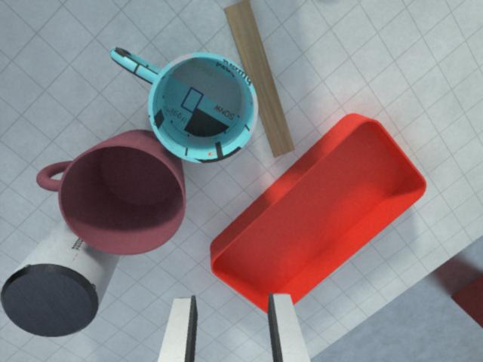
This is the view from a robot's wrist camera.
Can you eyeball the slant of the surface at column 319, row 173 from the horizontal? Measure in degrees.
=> 0°
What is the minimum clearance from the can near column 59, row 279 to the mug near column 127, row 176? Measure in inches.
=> 0.6 inches
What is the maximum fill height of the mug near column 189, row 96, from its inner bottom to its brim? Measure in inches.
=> 3.1 inches
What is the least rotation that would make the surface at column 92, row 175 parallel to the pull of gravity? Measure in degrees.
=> 6°
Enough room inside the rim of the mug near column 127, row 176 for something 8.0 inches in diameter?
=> no
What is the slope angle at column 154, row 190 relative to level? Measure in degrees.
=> 0°
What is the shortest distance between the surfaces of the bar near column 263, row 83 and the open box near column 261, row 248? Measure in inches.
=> 0.5 inches
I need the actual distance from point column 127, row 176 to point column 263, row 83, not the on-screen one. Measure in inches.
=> 6.6 inches
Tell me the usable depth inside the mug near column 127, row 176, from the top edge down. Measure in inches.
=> 3.3 inches
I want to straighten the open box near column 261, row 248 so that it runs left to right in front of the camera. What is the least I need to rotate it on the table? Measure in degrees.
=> 45°
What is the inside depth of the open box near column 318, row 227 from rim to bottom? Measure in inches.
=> 1.4 inches
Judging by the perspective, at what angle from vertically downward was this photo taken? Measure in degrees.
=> 22°
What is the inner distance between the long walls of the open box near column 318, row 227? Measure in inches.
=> 4.5 inches
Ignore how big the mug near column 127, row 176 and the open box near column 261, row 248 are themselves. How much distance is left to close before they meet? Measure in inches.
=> 2.8 inches
